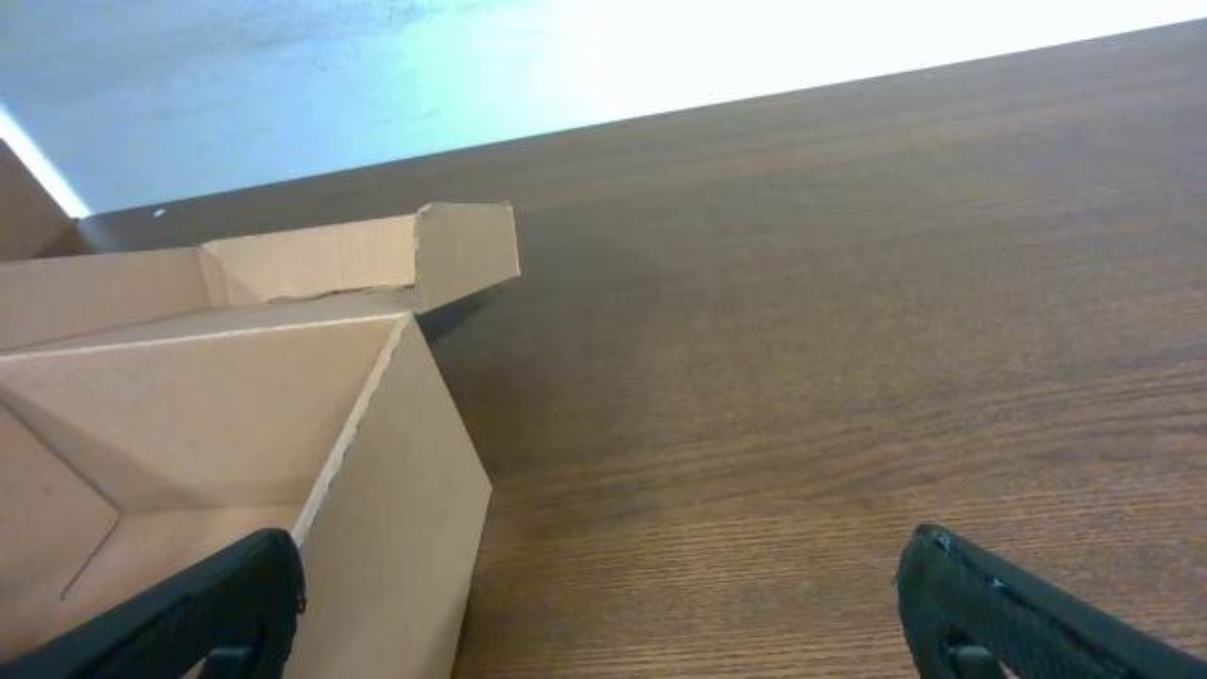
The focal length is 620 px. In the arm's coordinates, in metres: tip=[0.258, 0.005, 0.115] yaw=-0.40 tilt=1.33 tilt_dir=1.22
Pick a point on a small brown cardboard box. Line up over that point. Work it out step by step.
Small brown cardboard box: pixel (229, 404)
Where the gripper would land: below the image
Gap right in the image ~ -0.161 m
Gap up in the image ~ 0.113 m
Image right, in the arm's axes = (cos(yaw), sin(yaw)) = (cos(-0.40), sin(-0.40)) = (0.921, -0.389)
Image up, in the arm's axes = (-sin(yaw), cos(yaw)) = (0.389, 0.921)
Move = gap right * image right + gap up * image up = -0.161 * (0.921, -0.389) + 0.113 * (0.389, 0.921) = (-0.104, 0.167) m
Goal = tip + move = (0.258, 0.005) + (-0.104, 0.167) = (0.154, 0.172) m
Length of the move = sqrt((-0.104)**2 + 0.167**2) = 0.197 m
Lined up before the move (within 0.02 m)? 0.197 >= 0.02, so no
